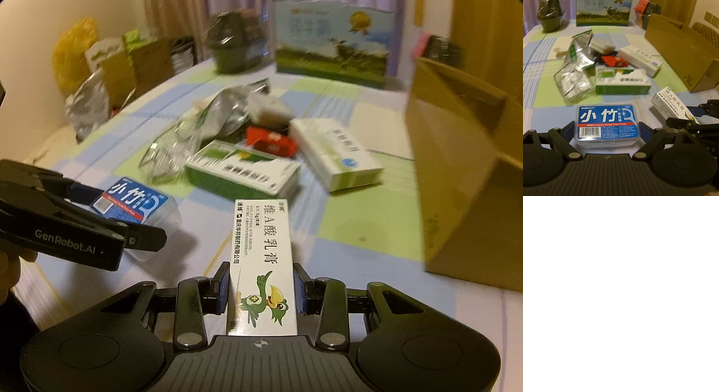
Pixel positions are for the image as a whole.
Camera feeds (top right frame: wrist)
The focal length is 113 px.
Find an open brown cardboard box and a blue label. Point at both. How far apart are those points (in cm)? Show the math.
Open brown cardboard box: at (685, 50), depth ≈ 24.8 cm
Blue label: at (606, 123), depth ≈ 13.6 cm
Difference across the image ≈ 28.0 cm
Depth difference = 24.8 - 13.6 = 11.2 cm
Straight-line distance = √(difference across the image² + depth difference²) = √(28.0² + 11.2²) = 30.2 cm
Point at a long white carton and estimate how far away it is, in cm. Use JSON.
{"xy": [640, 60], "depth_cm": 27.8}
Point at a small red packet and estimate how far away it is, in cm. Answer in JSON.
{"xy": [615, 61], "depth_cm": 27.1}
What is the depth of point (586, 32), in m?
0.326
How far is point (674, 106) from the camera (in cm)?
16.6
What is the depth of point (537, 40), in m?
0.376
